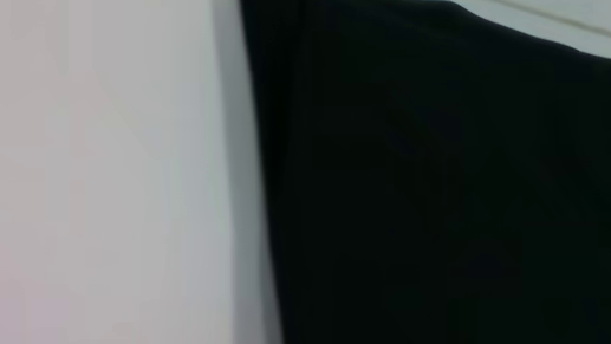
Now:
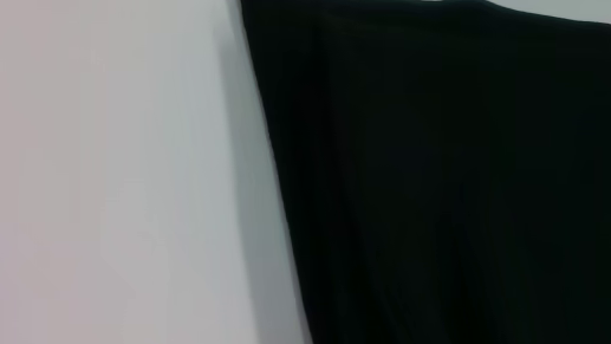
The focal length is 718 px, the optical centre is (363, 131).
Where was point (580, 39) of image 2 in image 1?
[538, 54]
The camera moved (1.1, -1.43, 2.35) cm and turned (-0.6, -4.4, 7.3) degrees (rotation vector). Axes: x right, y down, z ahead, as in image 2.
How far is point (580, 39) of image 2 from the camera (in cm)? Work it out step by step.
In image 1: (538, 54)
Lens distortion: small
Without the rotation = (538, 54) rotated by (0.6, 4.4, -7.3) degrees = (586, 19)
Disparity in y = 19 - 39 = -20 px
Pixels from centre = 19 - 131 = -112 px
Depth = (focal length · move down - pixels from centre · move ahead) / disparity = (718 · (-1.43) - (-112) · 2.35) / (-20) = (-1026.74 - (-263.2)) / (-20) = -763.54 / (-20) = 38.2 cm
